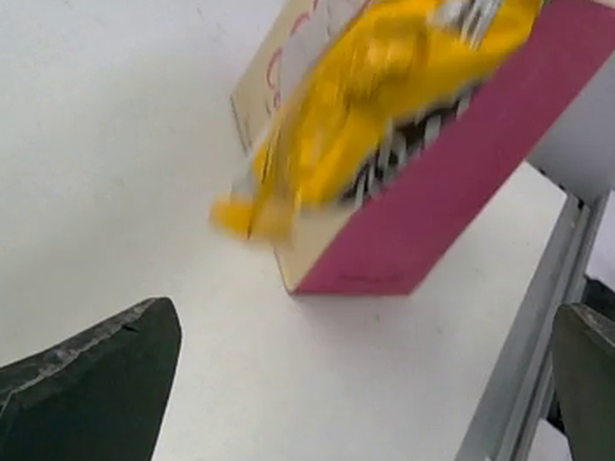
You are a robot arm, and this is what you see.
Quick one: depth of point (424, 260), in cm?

~50.3 cm

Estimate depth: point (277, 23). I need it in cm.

~55.1 cm

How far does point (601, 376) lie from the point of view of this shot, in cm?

~10.8 cm

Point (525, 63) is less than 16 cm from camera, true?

no

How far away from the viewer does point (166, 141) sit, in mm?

~538 mm

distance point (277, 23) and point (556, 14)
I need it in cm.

~26.2 cm

